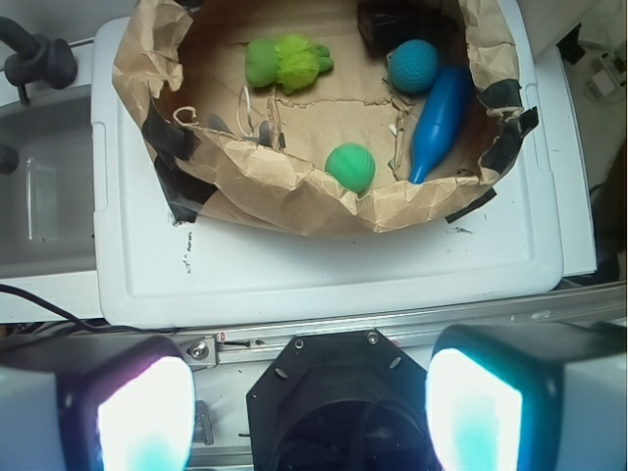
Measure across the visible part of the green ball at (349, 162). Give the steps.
Physical size ≈ 4.1 cm
Edges: (335, 149), (370, 182)
Size in pixels = √((370 - 335)² + (182 - 149)²) = 48 px
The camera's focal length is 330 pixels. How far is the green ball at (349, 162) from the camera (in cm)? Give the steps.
Distance = focal length × physical size / size in pixels = 330 × 4.1 / 48 = 28.2 cm
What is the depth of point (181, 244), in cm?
27.9
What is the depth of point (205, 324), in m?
0.275
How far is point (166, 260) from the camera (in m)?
0.278
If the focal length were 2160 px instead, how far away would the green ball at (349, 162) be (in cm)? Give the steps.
Distance = focal length × physical size / size in pixels = 2160 × 4.1 / 48 = 184.5 cm
